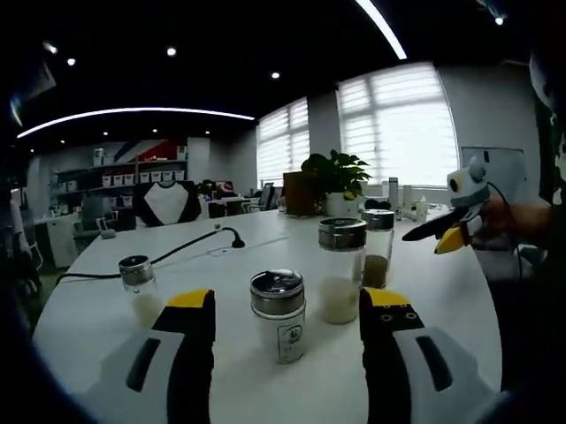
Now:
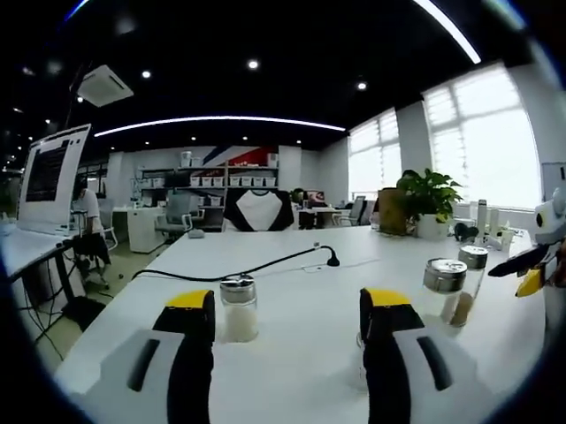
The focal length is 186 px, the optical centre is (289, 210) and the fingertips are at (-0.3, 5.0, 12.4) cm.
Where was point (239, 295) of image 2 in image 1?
[135, 276]
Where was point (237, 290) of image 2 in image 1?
[131, 269]
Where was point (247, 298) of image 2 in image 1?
[143, 279]
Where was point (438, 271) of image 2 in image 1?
[332, 228]
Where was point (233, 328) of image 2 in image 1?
[140, 314]
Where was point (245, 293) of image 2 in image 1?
[140, 273]
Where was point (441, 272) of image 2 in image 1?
[336, 228]
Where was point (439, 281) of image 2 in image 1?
[335, 238]
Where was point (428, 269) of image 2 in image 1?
[322, 229]
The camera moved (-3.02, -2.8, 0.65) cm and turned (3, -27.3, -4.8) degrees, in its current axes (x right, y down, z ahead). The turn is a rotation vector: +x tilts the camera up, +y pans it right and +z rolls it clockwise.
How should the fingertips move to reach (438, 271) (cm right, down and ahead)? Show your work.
In image 1: (332, 228)
Lens distortion: too large to triangulate
Estimated depth ≈ 13.5 cm
Right of the camera ≈ 15.0 cm
Down from the camera ≈ 6.2 cm
From the fingertips = (right, down, depth) − fingertips = (15.0, 6.2, 13.5) − (-0.3, 5.0, 12.4) = (15.3, 1.2, 1.1) cm
If I closed now, would that point be between the fingertips? no
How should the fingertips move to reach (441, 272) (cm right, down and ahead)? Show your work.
In image 1: (336, 228)
Lens distortion: too large to triangulate
Estimated depth ≈ 13.1 cm
Right of the camera ≈ 15.2 cm
Down from the camera ≈ 6.2 cm
From the fingertips = (right, down, depth) − fingertips = (15.2, 6.2, 13.1) − (-0.3, 5.0, 12.4) = (15.5, 1.2, 0.7) cm
If I closed now, would that point be between the fingertips? no
